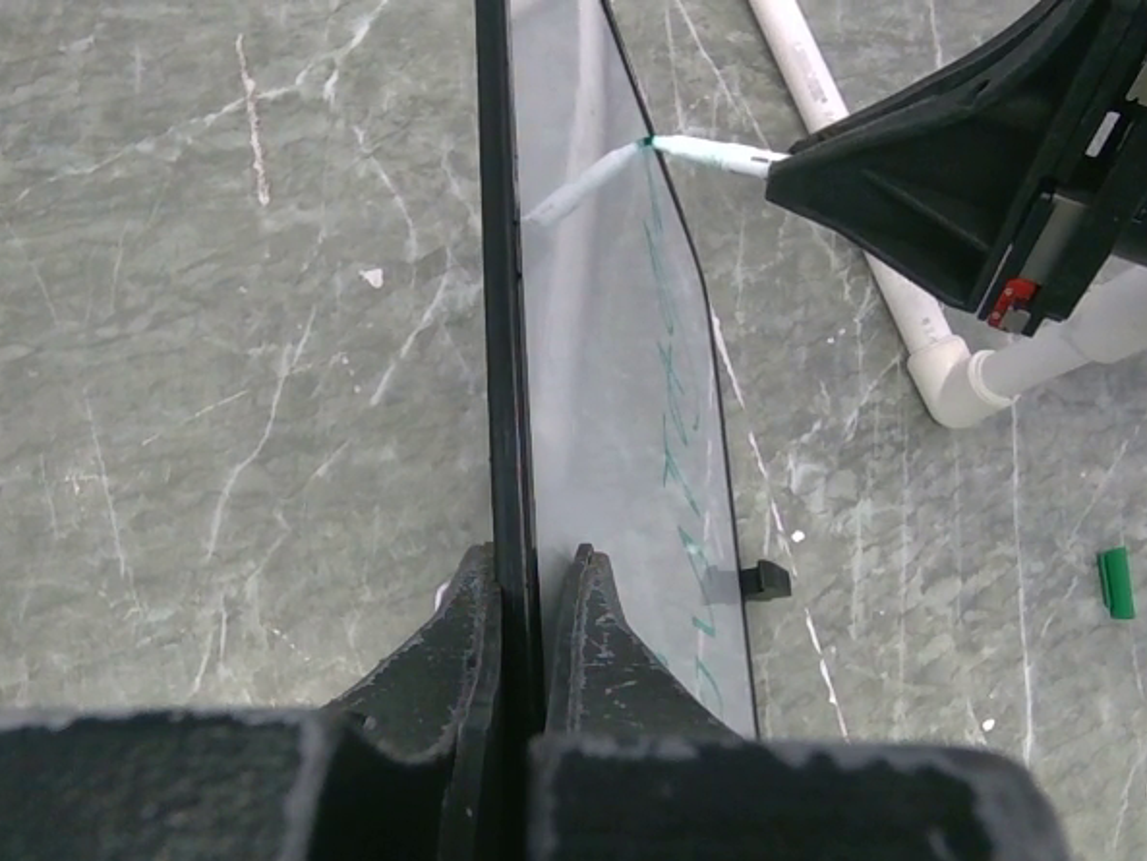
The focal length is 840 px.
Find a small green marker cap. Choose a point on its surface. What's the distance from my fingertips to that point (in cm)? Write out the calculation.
Where the fingertips would meet: at (551, 568), depth: about 14.9 cm
Small green marker cap: at (1115, 560), depth: about 48.4 cm
Forward = object depth - fingertip depth = 48.4 - 14.9 = 33.5 cm
Right of the fingertips: about 31.6 cm
Down from the fingertips: about 3.5 cm
Straight-line distance = sqrt(forward^2 + right^2 + down^2) = sqrt(33.5^2 + 31.6^2 + 3.5^2) = 46.2 cm
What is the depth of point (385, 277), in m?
0.43
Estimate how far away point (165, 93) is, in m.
0.43
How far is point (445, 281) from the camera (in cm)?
43.6
